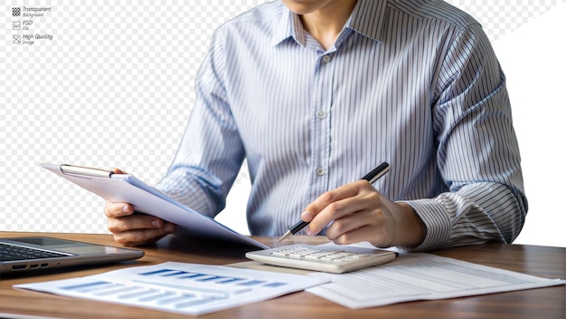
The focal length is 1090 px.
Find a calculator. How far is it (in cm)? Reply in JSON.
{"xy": [322, 256], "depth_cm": 113.7}
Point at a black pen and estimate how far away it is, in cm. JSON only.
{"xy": [367, 178], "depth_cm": 131.0}
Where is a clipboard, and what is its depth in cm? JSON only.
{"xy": [150, 201], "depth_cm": 123.7}
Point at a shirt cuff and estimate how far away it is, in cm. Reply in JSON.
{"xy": [431, 224], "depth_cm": 128.0}
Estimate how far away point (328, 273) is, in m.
1.109
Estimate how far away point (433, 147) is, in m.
1.571
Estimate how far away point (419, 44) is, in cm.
155.1
